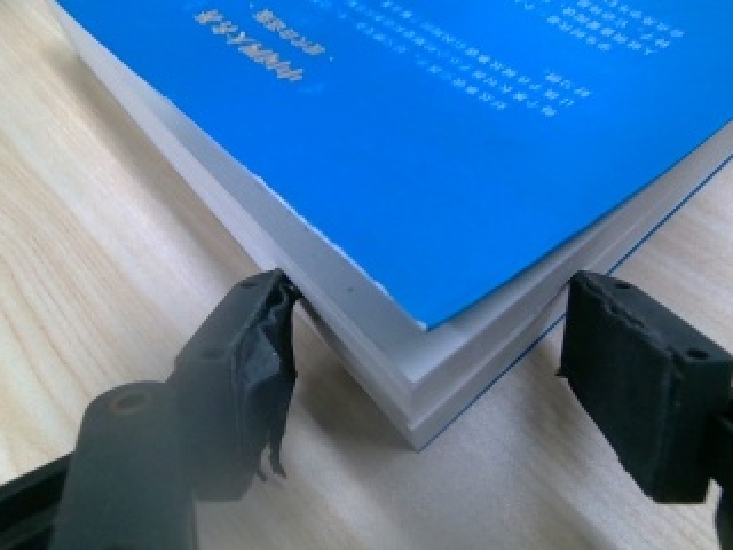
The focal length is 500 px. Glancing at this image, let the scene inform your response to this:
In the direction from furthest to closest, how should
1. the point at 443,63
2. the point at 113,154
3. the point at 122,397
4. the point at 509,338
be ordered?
1. the point at 113,154
2. the point at 443,63
3. the point at 509,338
4. the point at 122,397

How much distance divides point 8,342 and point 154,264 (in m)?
0.037

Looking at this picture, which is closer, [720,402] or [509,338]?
[720,402]

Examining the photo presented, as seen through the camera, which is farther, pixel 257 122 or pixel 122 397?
pixel 257 122

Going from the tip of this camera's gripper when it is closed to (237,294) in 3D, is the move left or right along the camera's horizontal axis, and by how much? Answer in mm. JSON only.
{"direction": "left", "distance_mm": 34}

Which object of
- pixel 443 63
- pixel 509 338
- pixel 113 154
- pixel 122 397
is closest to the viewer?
pixel 122 397

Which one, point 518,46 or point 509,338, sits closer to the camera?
point 509,338

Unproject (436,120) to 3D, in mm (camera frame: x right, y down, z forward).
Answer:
(15, -33, 104)

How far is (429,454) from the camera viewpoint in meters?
0.105

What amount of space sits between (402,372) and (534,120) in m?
0.060

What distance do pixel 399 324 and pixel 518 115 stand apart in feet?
0.173

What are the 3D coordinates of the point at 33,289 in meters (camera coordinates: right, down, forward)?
(-0.084, 0.004, 0.128)

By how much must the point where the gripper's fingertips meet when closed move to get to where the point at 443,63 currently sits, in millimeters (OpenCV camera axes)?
(5, -56, 5)

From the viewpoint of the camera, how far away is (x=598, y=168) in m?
0.093

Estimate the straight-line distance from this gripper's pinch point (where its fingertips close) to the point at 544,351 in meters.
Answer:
0.031

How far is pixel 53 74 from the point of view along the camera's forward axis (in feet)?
0.543

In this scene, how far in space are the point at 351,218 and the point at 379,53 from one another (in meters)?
0.051

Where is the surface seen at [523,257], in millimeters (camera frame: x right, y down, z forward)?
(26, -3, 81)

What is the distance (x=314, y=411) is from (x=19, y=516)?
0.059 m

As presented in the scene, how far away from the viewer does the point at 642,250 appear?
126 mm

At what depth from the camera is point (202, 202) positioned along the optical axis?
13.8cm

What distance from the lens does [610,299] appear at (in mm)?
79

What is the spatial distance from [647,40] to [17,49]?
195 millimetres

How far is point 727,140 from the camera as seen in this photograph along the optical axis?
11.4 centimetres

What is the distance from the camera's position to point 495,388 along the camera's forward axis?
0.111 m

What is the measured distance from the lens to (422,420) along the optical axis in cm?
9.5

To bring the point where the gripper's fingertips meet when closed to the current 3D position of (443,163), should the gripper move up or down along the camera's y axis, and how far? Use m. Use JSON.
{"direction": "up", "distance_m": 0.028}
